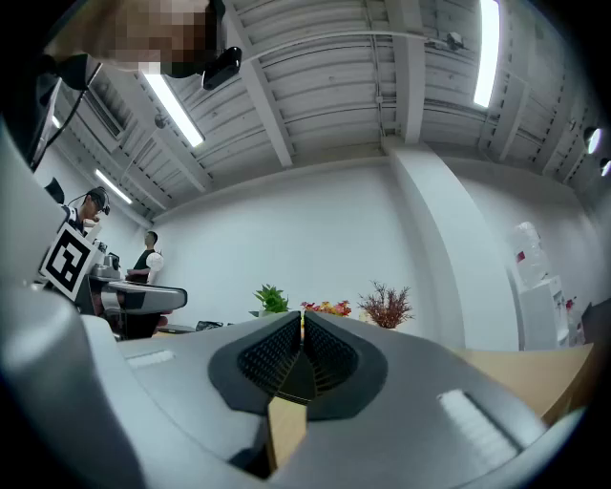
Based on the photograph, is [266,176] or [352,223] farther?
[266,176]

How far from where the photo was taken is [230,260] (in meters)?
1.498

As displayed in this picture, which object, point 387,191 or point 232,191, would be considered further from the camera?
point 232,191

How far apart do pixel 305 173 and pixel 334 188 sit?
48.9 centimetres

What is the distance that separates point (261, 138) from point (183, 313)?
2.485m

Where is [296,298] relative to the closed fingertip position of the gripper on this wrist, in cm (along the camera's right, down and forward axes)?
(-7.0, 42.9, 104.0)

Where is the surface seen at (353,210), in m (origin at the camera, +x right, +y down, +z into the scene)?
(0.470, -0.295, 1.352)

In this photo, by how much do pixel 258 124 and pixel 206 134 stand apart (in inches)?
31.79

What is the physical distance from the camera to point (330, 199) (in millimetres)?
1485

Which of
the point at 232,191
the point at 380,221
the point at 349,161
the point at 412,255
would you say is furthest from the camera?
the point at 232,191

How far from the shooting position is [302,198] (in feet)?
5.250

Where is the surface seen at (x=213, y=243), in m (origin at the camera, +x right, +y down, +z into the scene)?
(-1.200, 0.032, 1.686)

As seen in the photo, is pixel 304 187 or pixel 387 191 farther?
pixel 304 187

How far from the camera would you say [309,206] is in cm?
151.8

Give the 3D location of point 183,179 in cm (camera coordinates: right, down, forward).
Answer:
(-227.5, -115.1, 208.9)

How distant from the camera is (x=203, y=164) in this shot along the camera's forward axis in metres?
1.964

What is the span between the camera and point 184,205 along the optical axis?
2.275 meters

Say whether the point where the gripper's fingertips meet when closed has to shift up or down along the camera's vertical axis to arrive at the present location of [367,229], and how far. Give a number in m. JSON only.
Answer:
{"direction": "up", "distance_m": 0.151}

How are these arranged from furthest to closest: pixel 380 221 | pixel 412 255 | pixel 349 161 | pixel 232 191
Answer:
1. pixel 232 191
2. pixel 349 161
3. pixel 380 221
4. pixel 412 255

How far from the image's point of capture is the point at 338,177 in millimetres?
1609

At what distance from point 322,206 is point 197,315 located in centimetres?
185.8

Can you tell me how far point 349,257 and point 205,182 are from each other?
2.573 meters

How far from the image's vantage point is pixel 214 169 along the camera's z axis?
2.069 meters

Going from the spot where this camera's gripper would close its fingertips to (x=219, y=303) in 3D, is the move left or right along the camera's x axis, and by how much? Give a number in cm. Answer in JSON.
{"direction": "left", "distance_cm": 89.7}

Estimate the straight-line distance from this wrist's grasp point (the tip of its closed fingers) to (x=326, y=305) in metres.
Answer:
0.417

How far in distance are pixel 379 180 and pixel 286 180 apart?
1.141 meters

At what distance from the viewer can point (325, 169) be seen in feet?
5.592
